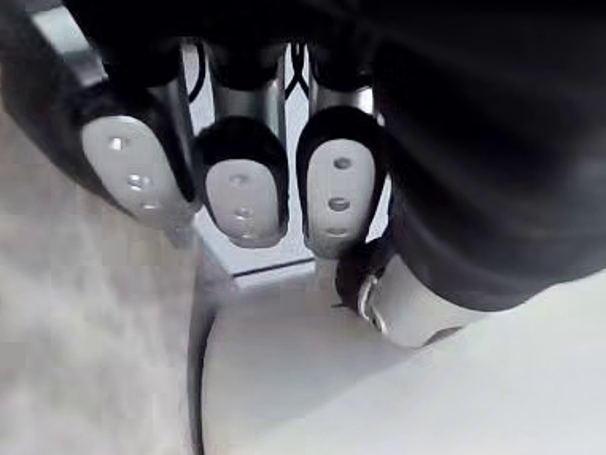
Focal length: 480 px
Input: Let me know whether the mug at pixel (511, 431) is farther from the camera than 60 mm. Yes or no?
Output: yes
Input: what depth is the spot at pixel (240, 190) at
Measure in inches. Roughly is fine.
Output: 4 in
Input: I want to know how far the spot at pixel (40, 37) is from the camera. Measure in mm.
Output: 103 mm
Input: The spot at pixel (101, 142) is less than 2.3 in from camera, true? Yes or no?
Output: no
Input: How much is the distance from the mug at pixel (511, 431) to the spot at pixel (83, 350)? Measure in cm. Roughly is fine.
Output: 11 cm
